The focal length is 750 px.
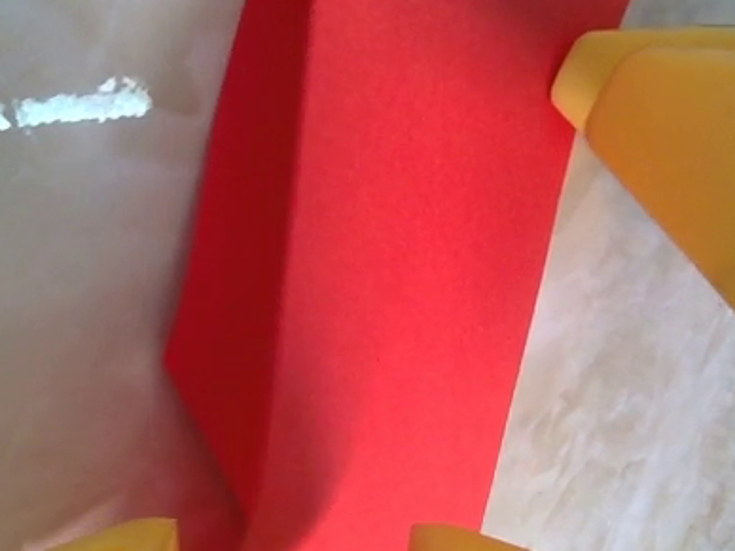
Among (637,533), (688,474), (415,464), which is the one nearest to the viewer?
(415,464)

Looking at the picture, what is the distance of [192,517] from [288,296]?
37 mm

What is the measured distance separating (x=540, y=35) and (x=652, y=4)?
0.167 feet

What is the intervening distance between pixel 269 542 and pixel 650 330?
148mm

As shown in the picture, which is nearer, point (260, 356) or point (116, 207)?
point (116, 207)

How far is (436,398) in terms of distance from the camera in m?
0.15

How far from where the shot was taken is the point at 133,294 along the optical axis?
0.10m

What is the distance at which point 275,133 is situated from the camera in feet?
0.34

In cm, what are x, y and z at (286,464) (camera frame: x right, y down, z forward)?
(-1.4, 3.2, 12.4)

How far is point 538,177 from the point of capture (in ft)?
0.52

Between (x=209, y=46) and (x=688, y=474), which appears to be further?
(x=688, y=474)

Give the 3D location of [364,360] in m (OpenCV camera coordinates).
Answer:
(-0.001, 0.015, 0.132)

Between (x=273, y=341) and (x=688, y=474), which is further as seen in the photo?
(x=688, y=474)

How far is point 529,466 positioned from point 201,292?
0.394 feet

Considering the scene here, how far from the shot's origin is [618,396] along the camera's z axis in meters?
0.23

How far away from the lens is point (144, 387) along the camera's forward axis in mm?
100

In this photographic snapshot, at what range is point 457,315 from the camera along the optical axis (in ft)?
0.49

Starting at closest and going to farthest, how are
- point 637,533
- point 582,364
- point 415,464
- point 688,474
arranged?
point 415,464 → point 582,364 → point 637,533 → point 688,474

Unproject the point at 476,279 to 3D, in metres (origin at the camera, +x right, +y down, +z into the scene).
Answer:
(0.021, 0.001, 0.151)

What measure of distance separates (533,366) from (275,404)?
0.08 m

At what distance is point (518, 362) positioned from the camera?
0.563 ft

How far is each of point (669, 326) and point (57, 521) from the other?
0.20 metres

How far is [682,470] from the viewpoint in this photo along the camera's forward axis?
290 mm
